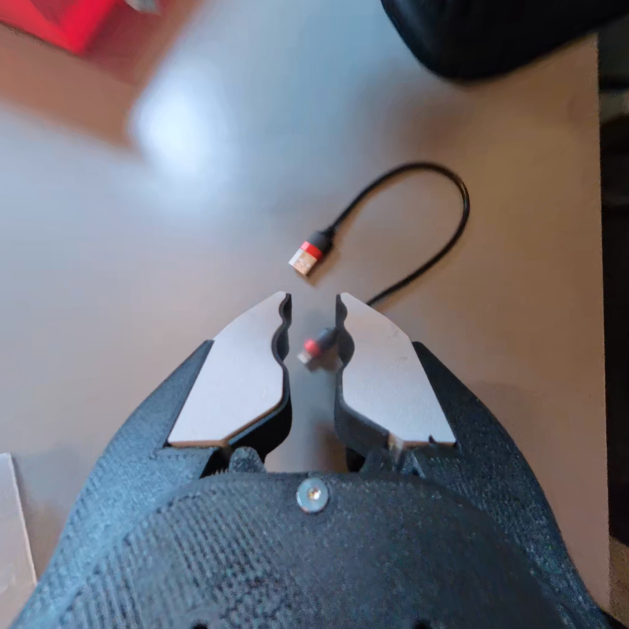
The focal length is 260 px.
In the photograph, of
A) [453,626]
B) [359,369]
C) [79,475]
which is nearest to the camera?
[453,626]

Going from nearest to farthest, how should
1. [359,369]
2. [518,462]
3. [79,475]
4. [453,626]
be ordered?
[453,626] → [518,462] → [359,369] → [79,475]

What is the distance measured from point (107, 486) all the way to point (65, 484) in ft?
0.55

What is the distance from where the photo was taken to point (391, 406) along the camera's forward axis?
72 millimetres

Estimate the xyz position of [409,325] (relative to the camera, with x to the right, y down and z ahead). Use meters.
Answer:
(0.059, 0.007, 0.165)

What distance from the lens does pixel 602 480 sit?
150 mm

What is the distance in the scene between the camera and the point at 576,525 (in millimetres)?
148

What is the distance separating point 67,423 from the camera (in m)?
0.17

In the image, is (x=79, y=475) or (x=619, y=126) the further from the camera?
(x=619, y=126)

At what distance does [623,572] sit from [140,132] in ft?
4.28

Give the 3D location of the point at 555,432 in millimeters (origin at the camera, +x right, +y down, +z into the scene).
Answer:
(141, 69, 154)

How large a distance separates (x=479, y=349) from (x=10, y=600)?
0.927 feet

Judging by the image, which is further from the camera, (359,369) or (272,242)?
(272,242)

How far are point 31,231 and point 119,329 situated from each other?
0.10m

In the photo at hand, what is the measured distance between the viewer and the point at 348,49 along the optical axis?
7.48 inches

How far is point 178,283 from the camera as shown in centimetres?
17.4

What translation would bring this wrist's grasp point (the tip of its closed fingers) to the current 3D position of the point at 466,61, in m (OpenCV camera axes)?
(0.100, -0.156, 0.028)

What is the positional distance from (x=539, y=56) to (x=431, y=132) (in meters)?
0.09

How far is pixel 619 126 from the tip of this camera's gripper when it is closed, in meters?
0.28

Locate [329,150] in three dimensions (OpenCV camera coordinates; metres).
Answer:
(0.010, -0.113, 0.181)

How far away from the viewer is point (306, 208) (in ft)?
0.58

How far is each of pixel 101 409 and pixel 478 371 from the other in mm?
235

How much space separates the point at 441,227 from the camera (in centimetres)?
17.2

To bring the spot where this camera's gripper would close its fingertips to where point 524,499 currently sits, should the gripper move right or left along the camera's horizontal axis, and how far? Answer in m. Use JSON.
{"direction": "right", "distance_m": 0.042}

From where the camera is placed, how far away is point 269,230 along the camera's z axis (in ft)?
0.58

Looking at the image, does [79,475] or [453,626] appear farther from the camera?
[79,475]

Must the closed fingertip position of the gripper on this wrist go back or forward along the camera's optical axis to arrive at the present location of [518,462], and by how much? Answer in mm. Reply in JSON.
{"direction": "back", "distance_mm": 85}
